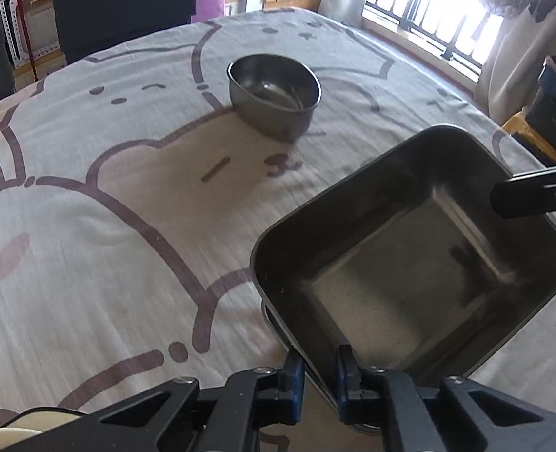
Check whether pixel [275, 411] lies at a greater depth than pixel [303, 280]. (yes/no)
No
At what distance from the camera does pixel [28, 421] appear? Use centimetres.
Roughly 14 centimeters
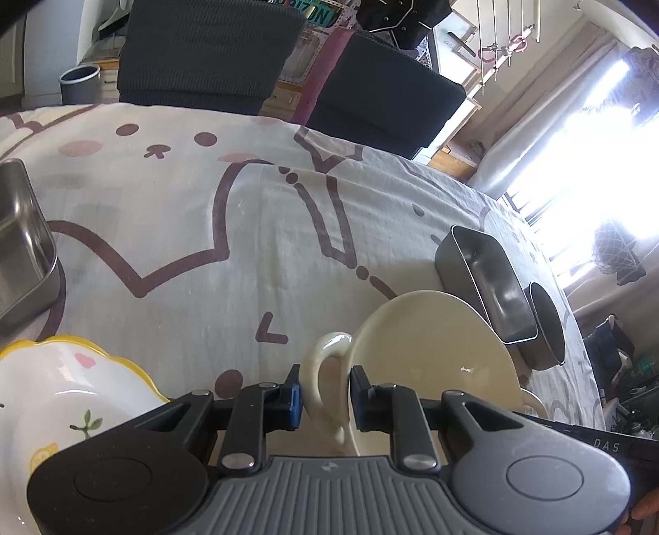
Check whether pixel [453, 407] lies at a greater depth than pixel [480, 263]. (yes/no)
No
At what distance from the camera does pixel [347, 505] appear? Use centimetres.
Roughly 5 centimeters
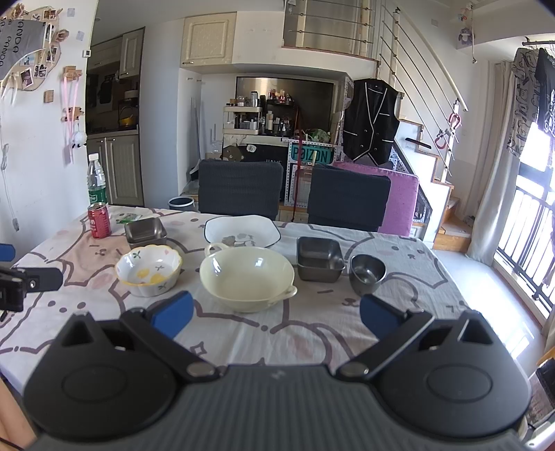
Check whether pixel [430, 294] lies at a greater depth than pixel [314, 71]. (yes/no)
No
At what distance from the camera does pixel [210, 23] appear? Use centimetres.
Roughly 160 centimeters
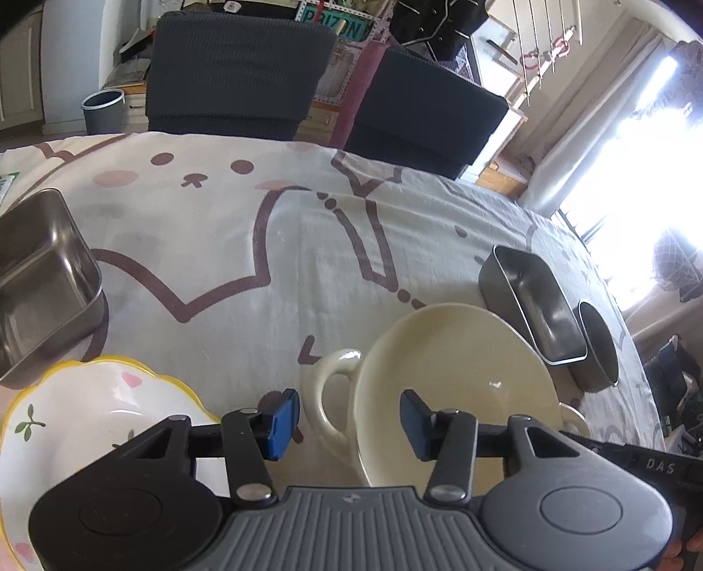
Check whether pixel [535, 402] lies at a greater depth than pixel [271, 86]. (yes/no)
No
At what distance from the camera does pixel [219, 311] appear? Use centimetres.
Roughly 22 centimeters
